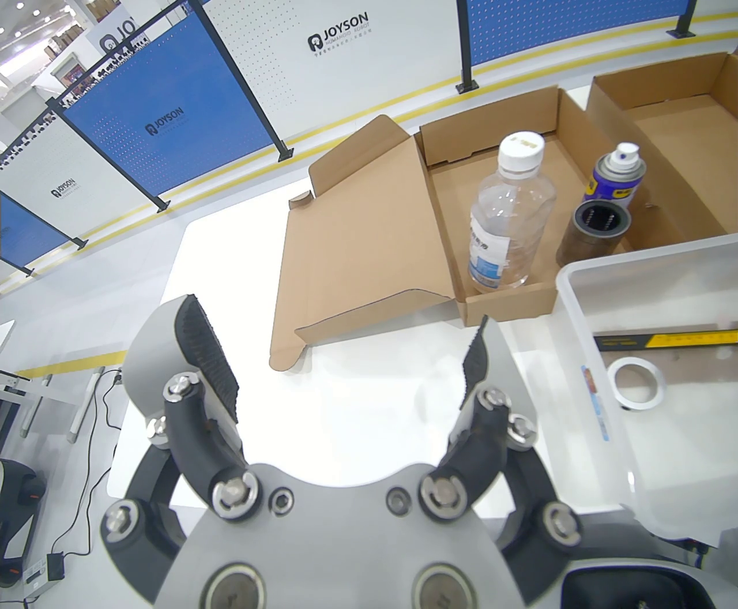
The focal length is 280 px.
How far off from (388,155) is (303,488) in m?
0.488

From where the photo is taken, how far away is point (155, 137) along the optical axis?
2.207 meters

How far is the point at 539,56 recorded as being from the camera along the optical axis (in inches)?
71.39

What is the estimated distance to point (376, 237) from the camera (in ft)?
1.277

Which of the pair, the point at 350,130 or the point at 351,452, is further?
the point at 350,130

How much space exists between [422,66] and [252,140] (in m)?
1.443

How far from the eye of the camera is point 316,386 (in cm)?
37.0

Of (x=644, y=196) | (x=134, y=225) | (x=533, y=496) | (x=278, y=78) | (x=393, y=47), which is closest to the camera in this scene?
(x=533, y=496)

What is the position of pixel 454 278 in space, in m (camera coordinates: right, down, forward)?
(0.120, -0.034, 0.315)

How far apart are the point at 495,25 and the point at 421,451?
8.305 feet

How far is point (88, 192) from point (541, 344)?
378.1 cm

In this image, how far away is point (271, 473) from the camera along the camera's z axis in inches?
2.50

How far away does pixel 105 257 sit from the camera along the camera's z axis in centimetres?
262.0

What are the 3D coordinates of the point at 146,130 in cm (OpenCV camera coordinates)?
(-165.8, -146.1, 214.3)

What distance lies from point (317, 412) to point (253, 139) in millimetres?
2610

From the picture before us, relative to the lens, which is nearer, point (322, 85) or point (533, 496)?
point (533, 496)

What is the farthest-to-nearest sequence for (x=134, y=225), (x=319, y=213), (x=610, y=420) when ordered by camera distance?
(x=134, y=225), (x=319, y=213), (x=610, y=420)

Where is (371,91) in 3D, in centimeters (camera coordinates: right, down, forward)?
(16.5, -161.8, 200.7)

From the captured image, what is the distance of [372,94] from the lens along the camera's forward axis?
202.7cm

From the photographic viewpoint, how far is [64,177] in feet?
7.789

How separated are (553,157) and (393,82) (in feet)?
6.939

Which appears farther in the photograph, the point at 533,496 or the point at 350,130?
the point at 350,130

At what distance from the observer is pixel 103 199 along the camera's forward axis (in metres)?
2.652
